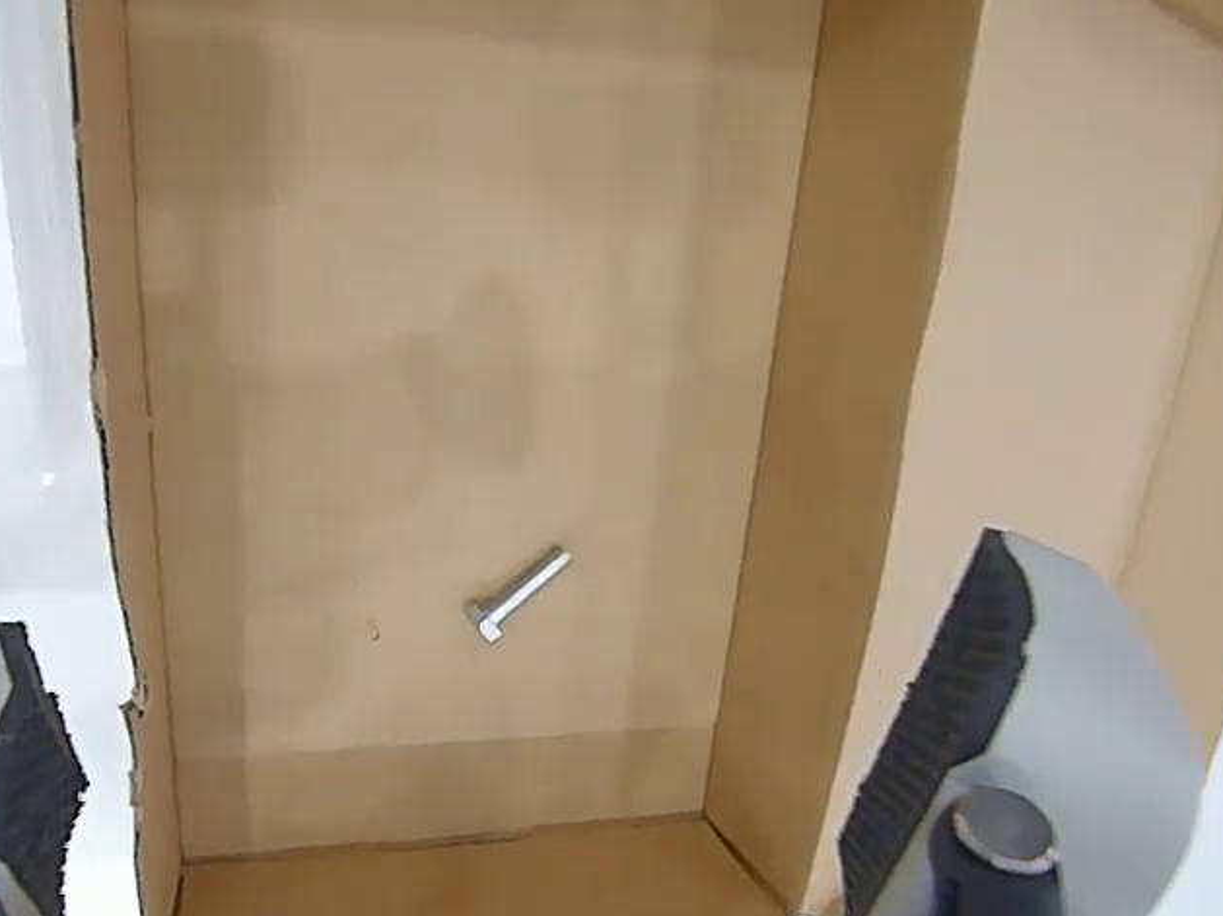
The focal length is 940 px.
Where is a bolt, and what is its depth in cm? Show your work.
Pixel: (510, 592)
Edges: (476, 628), (559, 546)
Apparent size = sqrt((559 - 476)^2 + (628 - 546)^2) = 117 px
Actual size ≈ 4.0 cm
Depth = focal length * actual size / apparent size = 940 * 4.0 / 117 = 32.1 cm
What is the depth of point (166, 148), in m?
0.255
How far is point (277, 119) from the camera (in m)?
0.260
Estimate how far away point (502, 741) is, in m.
0.345
